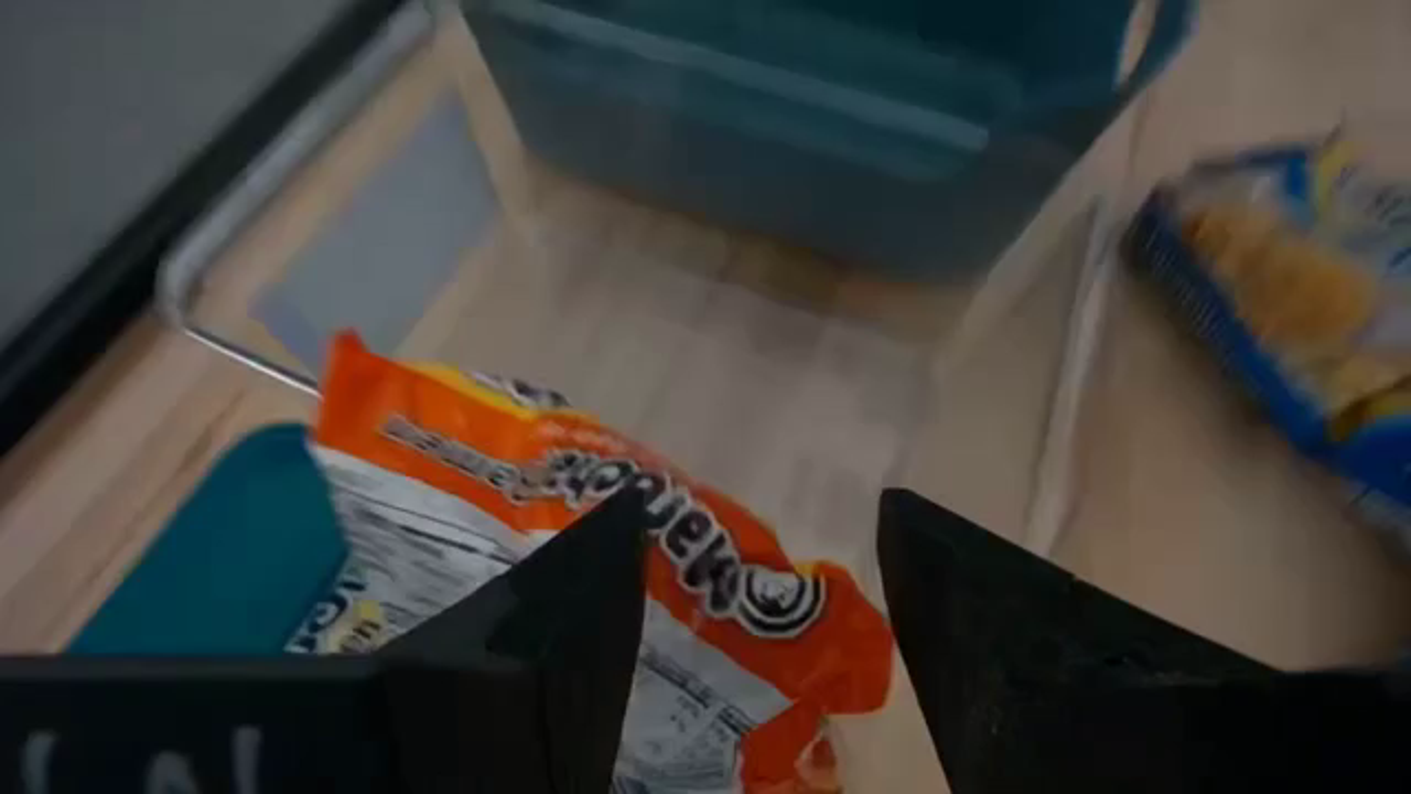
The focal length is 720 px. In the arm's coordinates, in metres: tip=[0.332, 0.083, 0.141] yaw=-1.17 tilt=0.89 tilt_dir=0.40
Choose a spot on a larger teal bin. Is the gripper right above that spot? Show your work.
Larger teal bin: at (816, 111)
Spot straight below the gripper: (775, 534)
Error right in the picture ≈ 0.025 m
Error up in the picture ≈ 0.166 m
Picture right, in the arm's axes = (cos(yaw), sin(yaw)) = (cos(-1.17), sin(-1.17)) = (0.390, -0.921)
Picture up, in the arm's axes = (-sin(yaw), cos(yaw)) = (0.921, 0.390)
Move = error right × picture right + error up × picture up = 0.025 × (0.390, -0.921) + 0.166 × (0.921, 0.390) = (0.163, 0.042) m
New position = tip + move = (0.332, 0.083) + (0.163, 0.042) = (0.495, 0.125) m
Distance to move = √(0.163² + 0.042²) = 0.168 m
Lined up (within 0.02 m)? 0.168 ≥ 0.02, so no
